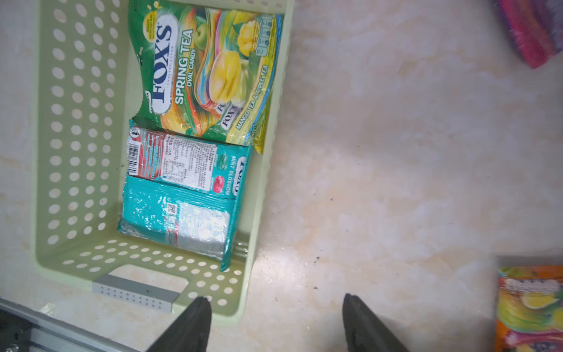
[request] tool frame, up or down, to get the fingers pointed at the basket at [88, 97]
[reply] up
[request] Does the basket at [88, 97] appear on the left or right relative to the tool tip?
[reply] left
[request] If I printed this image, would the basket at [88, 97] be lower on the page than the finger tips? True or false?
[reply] false
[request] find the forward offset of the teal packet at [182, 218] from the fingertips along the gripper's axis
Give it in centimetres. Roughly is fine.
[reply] 12 centimetres
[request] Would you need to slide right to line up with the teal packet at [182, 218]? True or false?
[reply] false
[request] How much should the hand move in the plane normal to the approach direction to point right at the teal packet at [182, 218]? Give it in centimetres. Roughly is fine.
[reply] left 11 centimetres / down 4 centimetres
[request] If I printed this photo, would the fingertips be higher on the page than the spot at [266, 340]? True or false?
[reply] true
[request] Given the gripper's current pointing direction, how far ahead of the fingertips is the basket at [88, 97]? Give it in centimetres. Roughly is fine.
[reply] 16 centimetres
